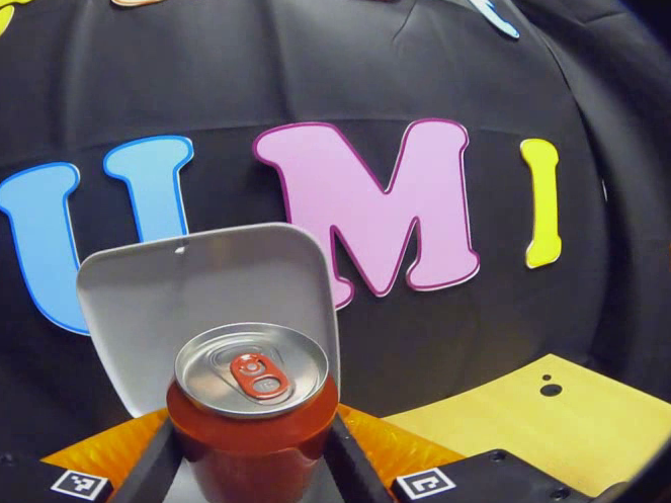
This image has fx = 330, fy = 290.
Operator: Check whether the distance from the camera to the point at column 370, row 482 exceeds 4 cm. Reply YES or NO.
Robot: YES
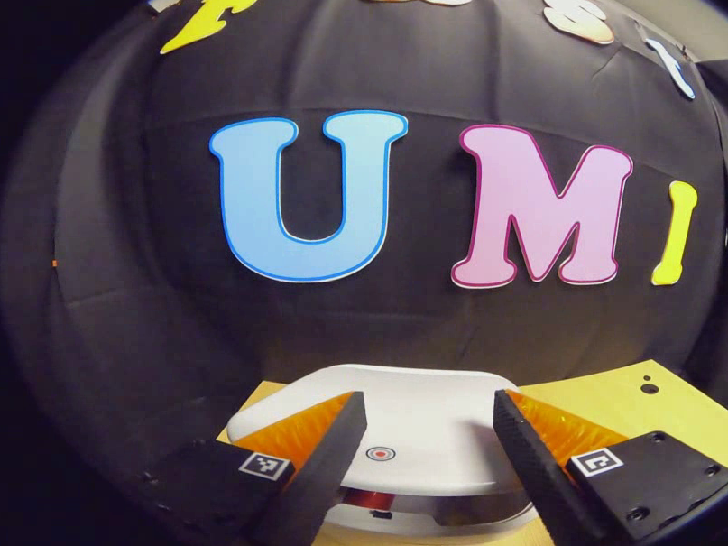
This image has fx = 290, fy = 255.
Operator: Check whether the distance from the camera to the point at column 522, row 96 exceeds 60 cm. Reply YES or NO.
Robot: NO
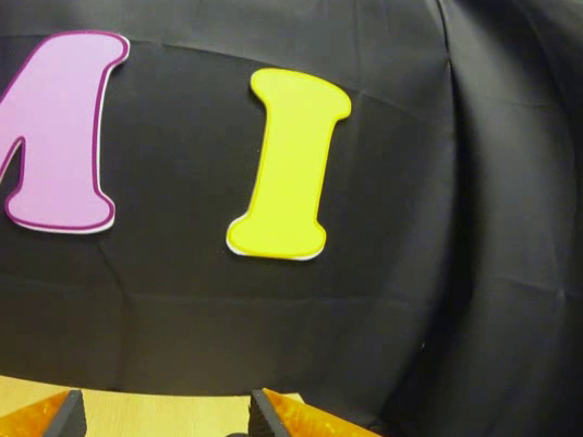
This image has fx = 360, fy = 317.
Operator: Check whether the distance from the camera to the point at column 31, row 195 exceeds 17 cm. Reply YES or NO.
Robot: YES
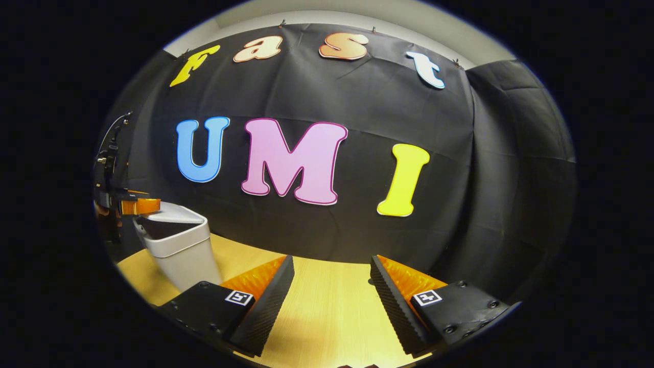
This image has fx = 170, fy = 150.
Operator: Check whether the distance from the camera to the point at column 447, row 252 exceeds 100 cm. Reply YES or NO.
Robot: NO
